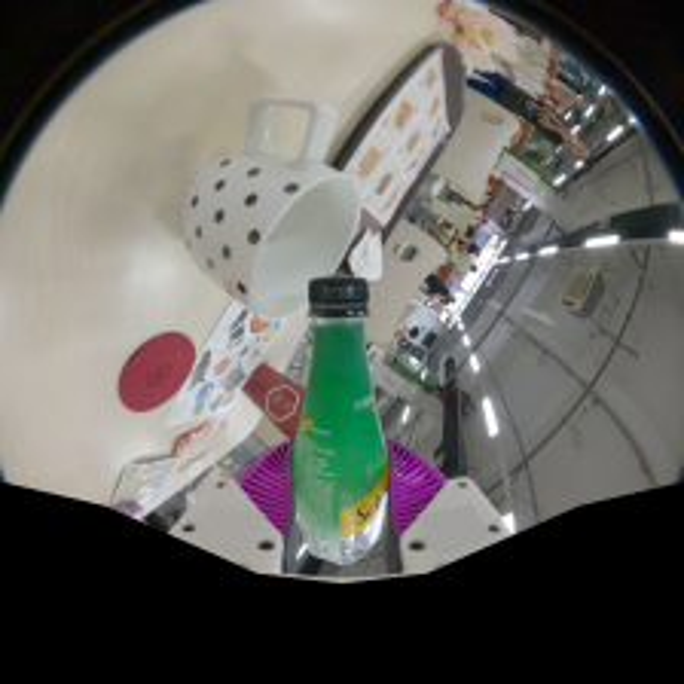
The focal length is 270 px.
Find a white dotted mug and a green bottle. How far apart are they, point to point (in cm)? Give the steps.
White dotted mug: at (270, 215), depth ≈ 11.7 cm
Green bottle: at (340, 429), depth ≈ 9.9 cm
Gap across the image ≈ 10.1 cm
Depth gap = 11.7 - 9.9 = 1.8 cm
Distance = √(gap across the image² + depth gap²) = √(10.1² + 1.8²) = 10.3 cm
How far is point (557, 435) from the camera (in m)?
2.576
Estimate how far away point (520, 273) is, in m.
5.659
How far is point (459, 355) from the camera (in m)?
7.138
